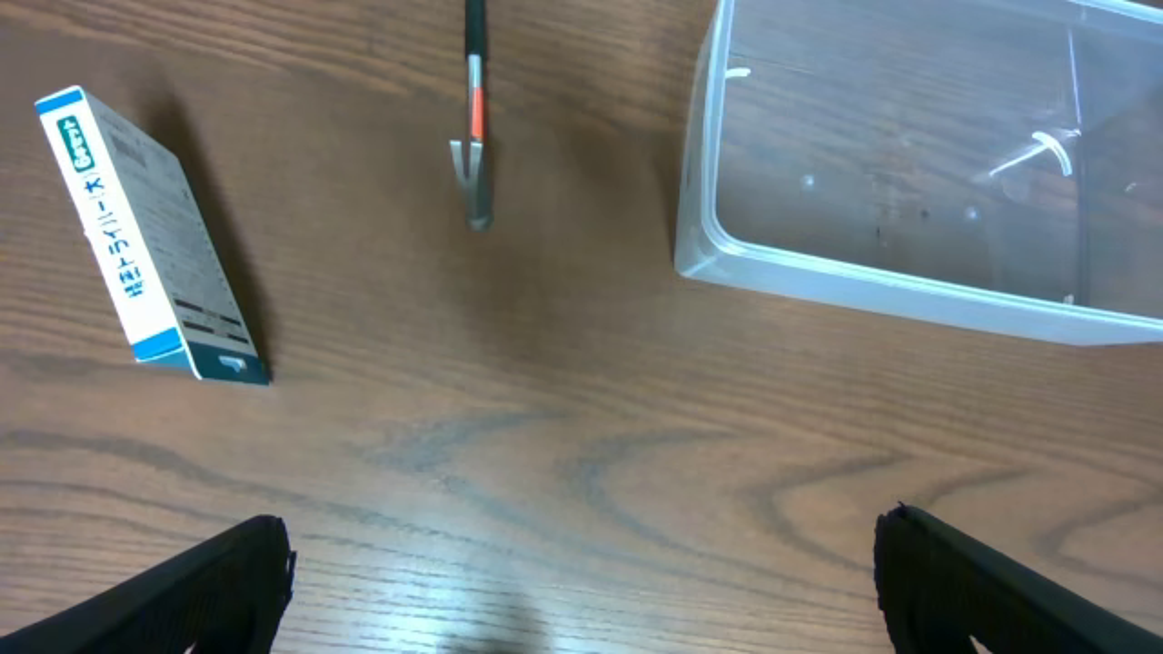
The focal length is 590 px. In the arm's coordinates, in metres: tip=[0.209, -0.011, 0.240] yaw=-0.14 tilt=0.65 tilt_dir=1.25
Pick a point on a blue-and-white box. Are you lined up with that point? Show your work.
Blue-and-white box: pixel (178, 315)
Where the gripper would land, going straight down: (523, 466)
Error right in the image ≈ -0.158 m
Error up in the image ≈ 0.068 m
Image right, in the arm's axes = (cos(yaw), sin(yaw)) = (cos(-0.14), sin(-0.14)) = (0.990, -0.140)
Image up, in the arm's axes = (-sin(yaw), cos(yaw)) = (0.140, 0.990)
Move = error right × image right + error up × image up = -0.158 × (0.990, -0.140) + 0.068 × (0.140, 0.990) = (-0.147, 0.089) m
New position = tip + move = (0.209, -0.011) + (-0.147, 0.089) = (0.062, 0.078) m
Distance to move = √((-0.147)² + 0.089²) = 0.172 m
Lined up (within 0.02 m)? 0.172 ≥ 0.02, so no
